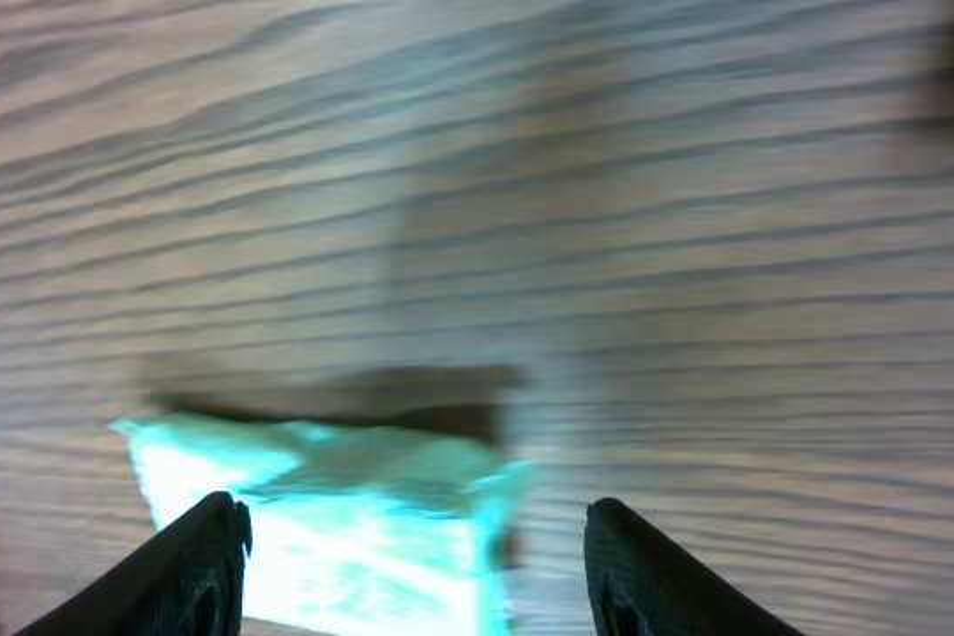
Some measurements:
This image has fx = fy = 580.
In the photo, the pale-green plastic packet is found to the left of the gripper.
